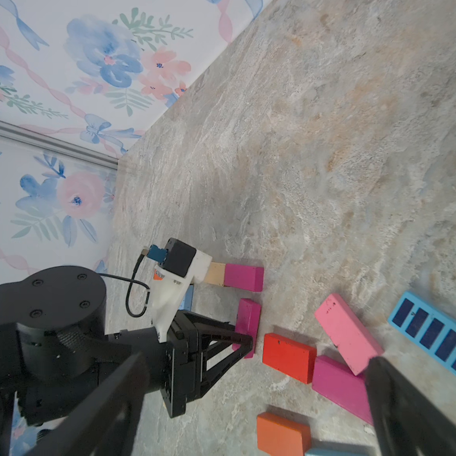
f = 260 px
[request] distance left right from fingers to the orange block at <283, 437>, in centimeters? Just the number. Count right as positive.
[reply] +2.2
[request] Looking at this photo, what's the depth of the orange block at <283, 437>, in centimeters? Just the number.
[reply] 26.6
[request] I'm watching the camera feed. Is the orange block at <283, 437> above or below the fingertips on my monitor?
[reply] below
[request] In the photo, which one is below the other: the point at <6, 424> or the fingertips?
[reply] the point at <6, 424>
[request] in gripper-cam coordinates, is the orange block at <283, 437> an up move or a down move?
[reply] down
